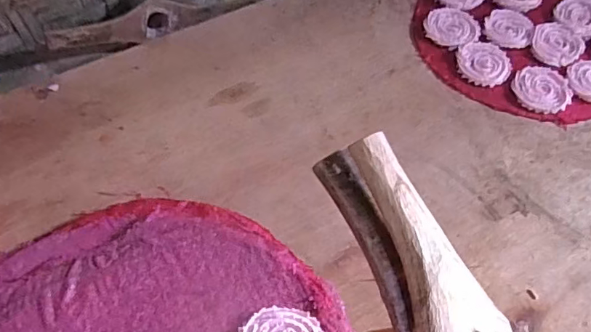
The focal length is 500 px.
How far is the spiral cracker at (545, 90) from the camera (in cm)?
66.4
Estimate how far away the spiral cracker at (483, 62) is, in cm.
68.2
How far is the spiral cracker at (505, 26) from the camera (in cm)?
71.6
